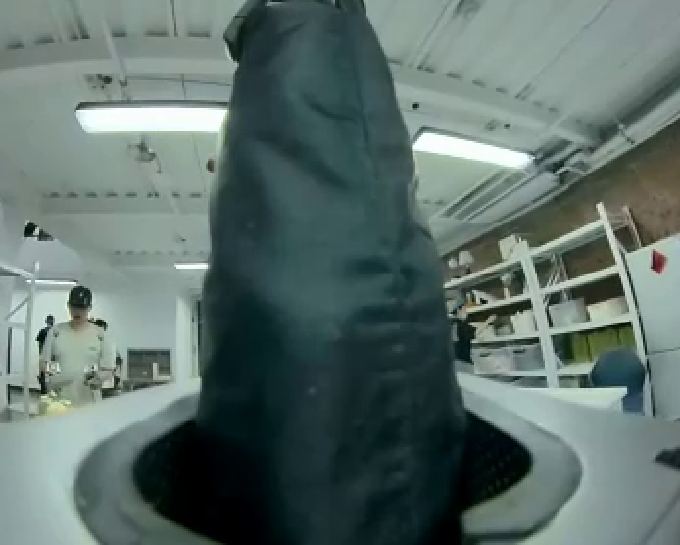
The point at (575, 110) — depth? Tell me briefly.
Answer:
About 2.03 m from the camera.
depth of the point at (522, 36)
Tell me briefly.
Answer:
1.35 m from the camera.
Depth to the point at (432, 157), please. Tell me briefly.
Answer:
That's 2.67 m.
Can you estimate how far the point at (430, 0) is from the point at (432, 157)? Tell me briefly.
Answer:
I get 1.60 m.
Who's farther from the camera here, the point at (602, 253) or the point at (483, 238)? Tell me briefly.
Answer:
The point at (483, 238), I'd say.
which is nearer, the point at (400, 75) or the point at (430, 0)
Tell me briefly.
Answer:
That would be the point at (430, 0).
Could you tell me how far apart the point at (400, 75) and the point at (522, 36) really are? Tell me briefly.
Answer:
Looks like 0.87 m.
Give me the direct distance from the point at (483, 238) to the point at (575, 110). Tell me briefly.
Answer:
Estimated: 2.23 m.
